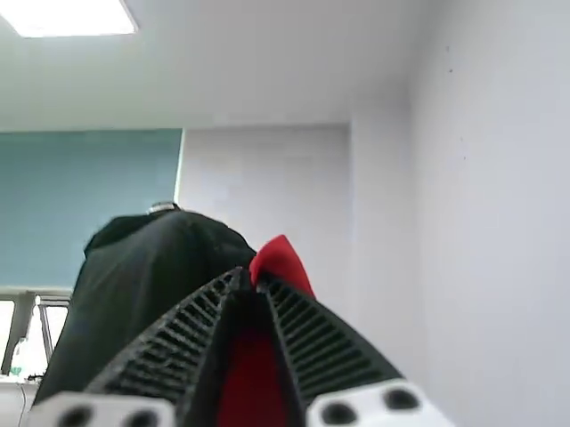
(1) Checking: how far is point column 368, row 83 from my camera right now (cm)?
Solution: 125.0 cm
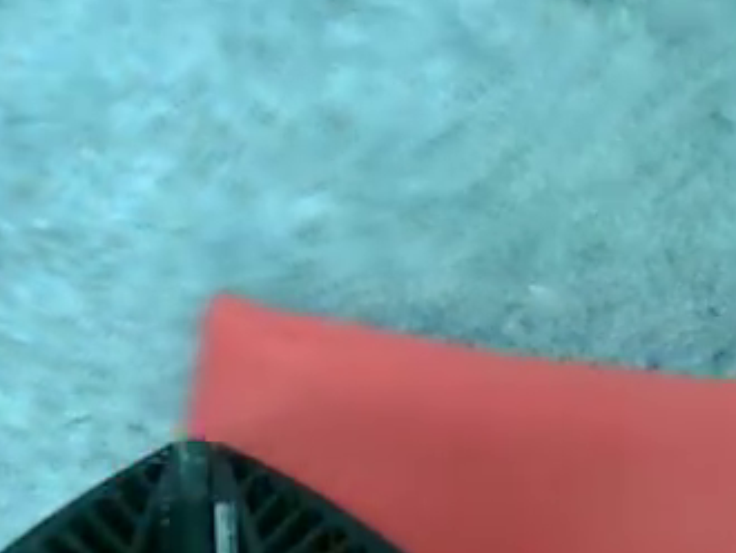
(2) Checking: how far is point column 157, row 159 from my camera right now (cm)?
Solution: 12.6 cm
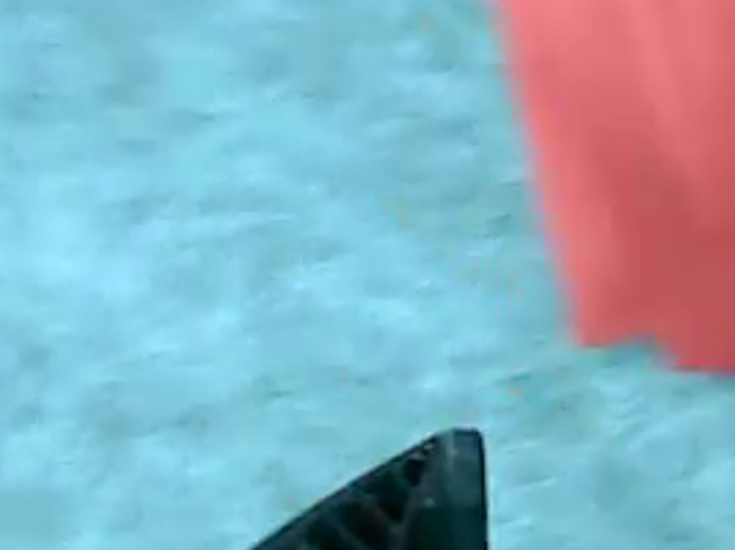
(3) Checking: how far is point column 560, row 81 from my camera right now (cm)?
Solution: 15.2 cm
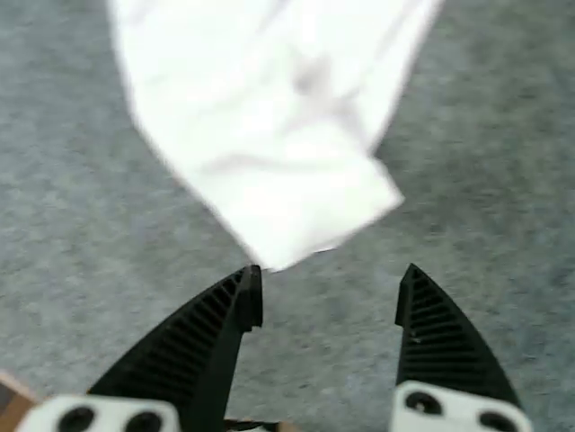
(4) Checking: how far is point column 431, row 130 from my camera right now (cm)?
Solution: 17.0 cm
